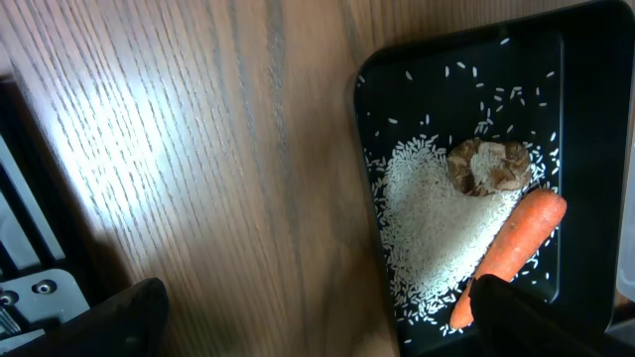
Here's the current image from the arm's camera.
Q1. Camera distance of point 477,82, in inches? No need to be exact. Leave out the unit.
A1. 9

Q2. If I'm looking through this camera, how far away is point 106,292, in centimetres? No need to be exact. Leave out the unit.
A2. 21

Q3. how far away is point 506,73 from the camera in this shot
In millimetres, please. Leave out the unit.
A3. 229

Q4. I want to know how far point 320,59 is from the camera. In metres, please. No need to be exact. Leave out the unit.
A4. 0.20

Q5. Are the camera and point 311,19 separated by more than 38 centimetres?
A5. no

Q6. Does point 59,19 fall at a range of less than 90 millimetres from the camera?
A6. no

